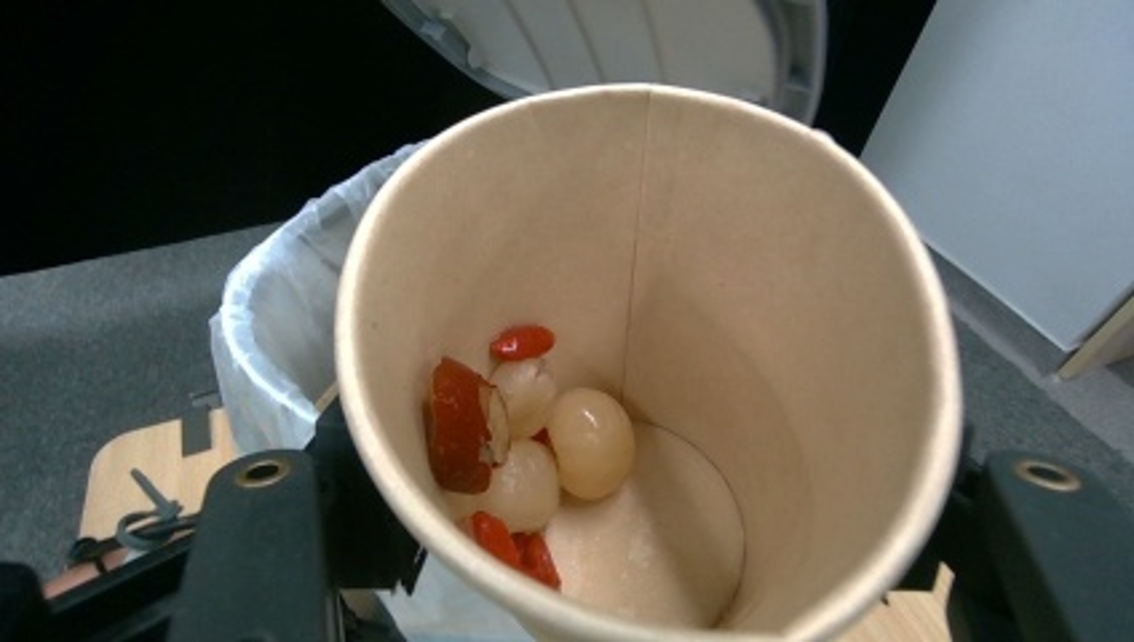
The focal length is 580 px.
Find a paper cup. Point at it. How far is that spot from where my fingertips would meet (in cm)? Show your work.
Where the fingertips would meet: at (611, 354), depth ≈ 11.2 cm
Paper cup: at (651, 362), depth ≈ 16.6 cm
Ahead = object depth - fingertip depth = 16.6 - 11.2 = 5.4 cm
Right of the fingertips ≈ 1.6 cm
Down from the fingertips ≈ 0.5 cm
Total distance = sqrt(ahead^2 + right^2 + down^2) = sqrt(5.4^2 + 1.6^2 + 0.5^2) = 5.7 cm
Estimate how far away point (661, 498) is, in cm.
16.1
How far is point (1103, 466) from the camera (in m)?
1.18
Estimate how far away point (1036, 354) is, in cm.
134.5
